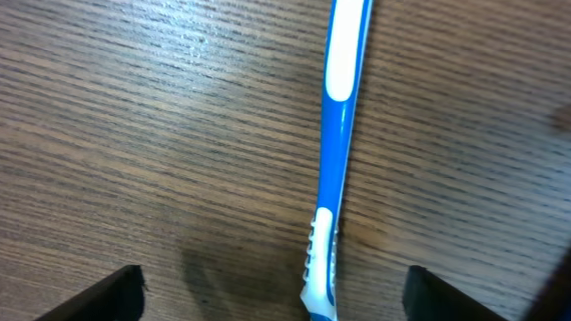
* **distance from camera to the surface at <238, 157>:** 106 millimeters
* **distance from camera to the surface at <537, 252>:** 106 millimeters
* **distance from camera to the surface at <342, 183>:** 97 millimeters
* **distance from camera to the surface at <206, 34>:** 97 millimeters
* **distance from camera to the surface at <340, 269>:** 113 millimeters
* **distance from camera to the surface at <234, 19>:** 95 millimeters
